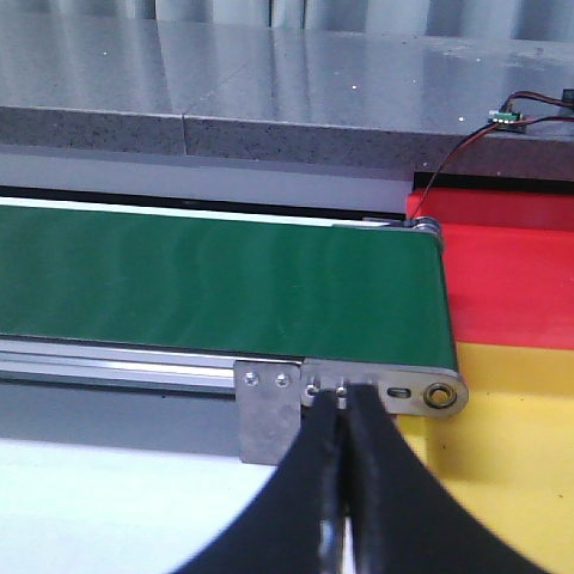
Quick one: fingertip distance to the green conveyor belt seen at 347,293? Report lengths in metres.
0.230 metres.

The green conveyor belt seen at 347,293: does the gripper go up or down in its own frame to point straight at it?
Down.

